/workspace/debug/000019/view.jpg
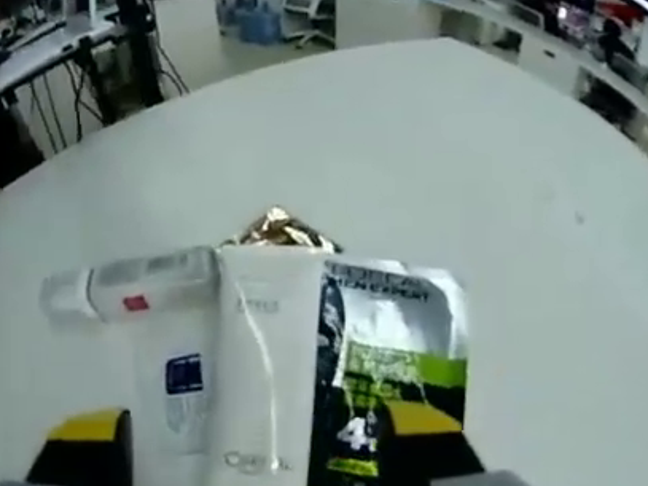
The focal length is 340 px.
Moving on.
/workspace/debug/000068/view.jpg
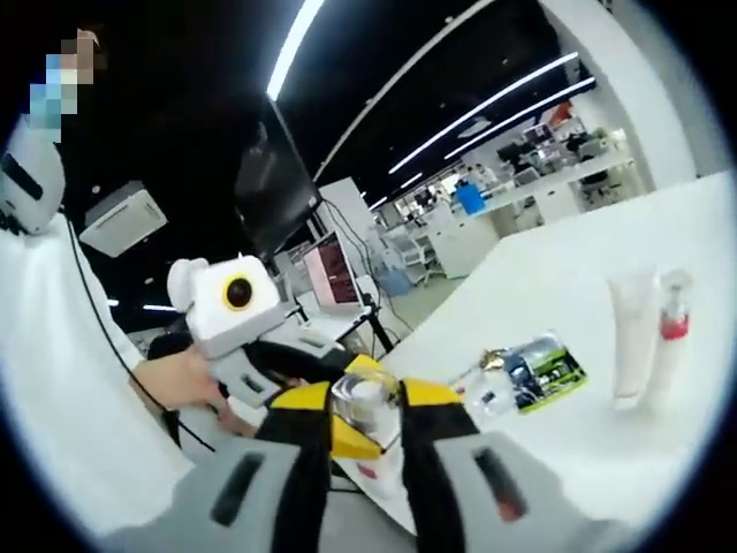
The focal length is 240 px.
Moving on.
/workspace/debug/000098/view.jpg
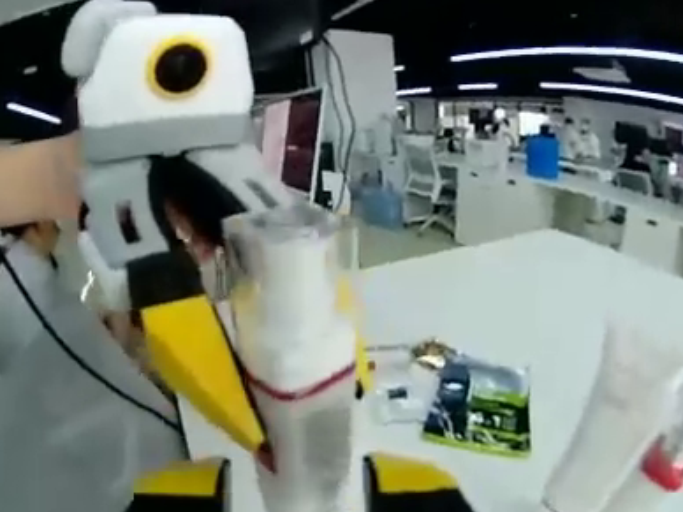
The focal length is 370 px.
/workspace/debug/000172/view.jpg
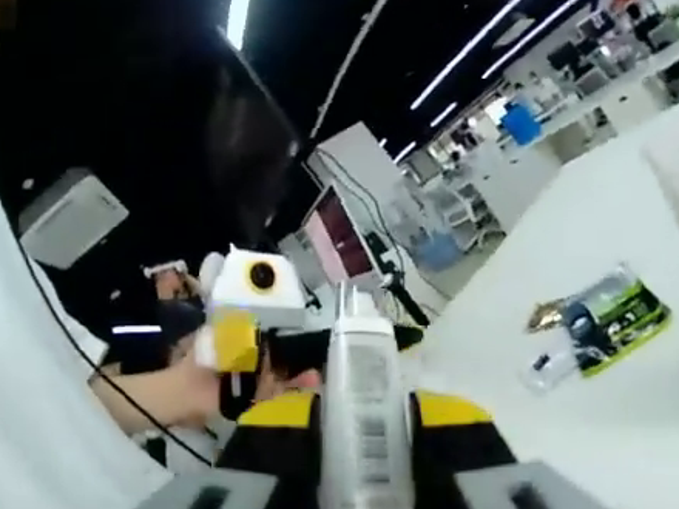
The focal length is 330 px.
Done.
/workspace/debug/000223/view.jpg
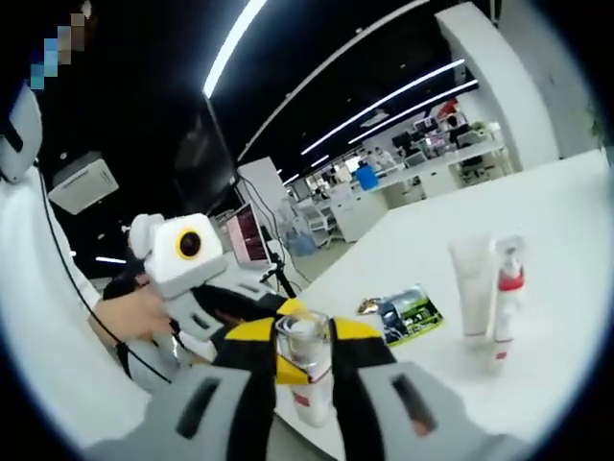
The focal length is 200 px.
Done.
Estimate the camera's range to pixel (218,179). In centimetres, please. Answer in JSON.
{"result_cm": 56.9}
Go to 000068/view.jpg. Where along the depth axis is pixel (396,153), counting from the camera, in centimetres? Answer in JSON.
{"result_cm": 479.8}
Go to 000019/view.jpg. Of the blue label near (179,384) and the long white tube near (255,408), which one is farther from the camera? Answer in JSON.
{"result": "blue label"}
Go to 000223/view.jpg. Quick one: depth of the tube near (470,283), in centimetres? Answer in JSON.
{"result_cm": 17.1}
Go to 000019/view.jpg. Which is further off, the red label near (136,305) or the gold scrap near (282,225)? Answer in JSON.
{"result": "gold scrap"}
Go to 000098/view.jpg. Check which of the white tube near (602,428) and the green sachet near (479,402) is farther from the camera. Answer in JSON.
{"result": "green sachet"}
